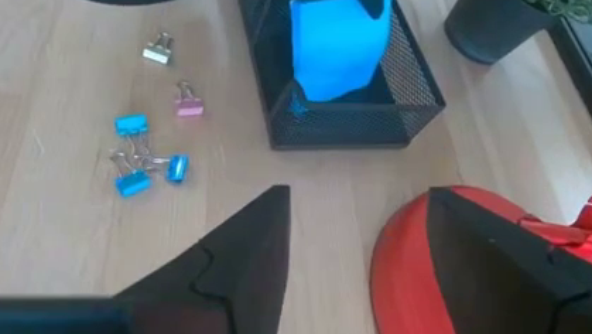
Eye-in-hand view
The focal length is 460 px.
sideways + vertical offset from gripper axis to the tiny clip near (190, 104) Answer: left 8.6 centimetres, then down 2.3 centimetres
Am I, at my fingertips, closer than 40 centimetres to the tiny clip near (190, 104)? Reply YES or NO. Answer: YES
